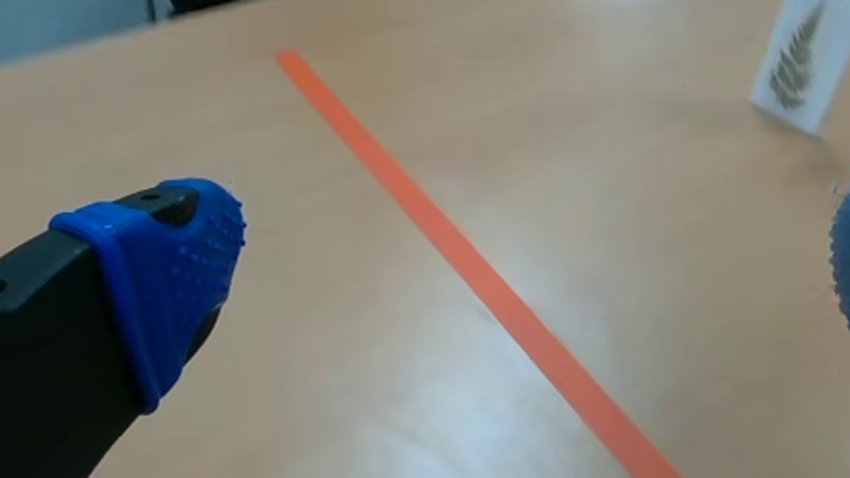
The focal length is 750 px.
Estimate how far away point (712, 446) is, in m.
0.361
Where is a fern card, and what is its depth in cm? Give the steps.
Location: (820, 25)
Endpoints: (773, 32), (847, 64)
Apparent span = sqrt((847 - 773)^2 + (64 - 32)^2) = 81 px
Physical span: about 5.4 cm
Depth = focal length * physical span / apparent span = 750 * 5.4 / 81 = 50.0 cm
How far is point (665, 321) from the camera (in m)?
0.416
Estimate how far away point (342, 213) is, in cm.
47.1
